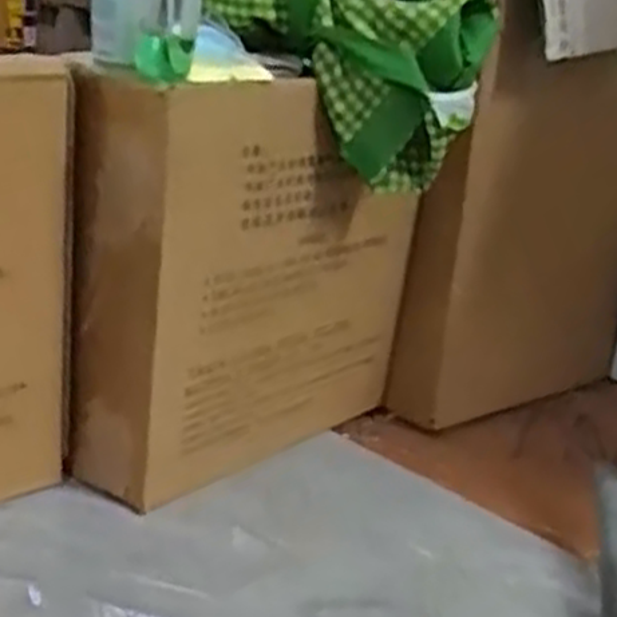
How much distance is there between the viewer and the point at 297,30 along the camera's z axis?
0.712 m

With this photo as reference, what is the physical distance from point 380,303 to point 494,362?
0.135 metres

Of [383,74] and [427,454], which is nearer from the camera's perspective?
[383,74]

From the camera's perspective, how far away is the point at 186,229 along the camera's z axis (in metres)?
0.614

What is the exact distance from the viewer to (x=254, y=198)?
65.8 cm

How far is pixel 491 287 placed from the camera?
0.869m

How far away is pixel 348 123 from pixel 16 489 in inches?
12.73

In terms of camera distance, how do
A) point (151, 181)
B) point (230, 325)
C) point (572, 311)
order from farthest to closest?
point (572, 311) > point (230, 325) > point (151, 181)

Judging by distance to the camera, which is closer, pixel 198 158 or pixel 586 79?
pixel 198 158

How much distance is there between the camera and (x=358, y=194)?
0.753 metres

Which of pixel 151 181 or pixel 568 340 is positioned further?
pixel 568 340

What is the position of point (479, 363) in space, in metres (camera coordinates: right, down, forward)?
(0.146, 0.047, 0.883)

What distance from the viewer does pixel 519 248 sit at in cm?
88.3

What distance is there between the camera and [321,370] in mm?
788

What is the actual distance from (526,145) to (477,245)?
0.303 feet

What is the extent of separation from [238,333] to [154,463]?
0.103 meters

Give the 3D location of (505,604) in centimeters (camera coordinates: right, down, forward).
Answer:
(11.9, 17.8, 62.0)

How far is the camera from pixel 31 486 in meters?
0.672

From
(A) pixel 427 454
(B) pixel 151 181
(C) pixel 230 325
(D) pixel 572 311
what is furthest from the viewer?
(D) pixel 572 311

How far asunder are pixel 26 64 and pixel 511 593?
0.426 m

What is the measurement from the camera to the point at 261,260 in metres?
0.682

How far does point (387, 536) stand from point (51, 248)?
11.07 inches

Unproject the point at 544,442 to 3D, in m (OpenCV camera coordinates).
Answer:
(0.192, 0.109, 0.843)
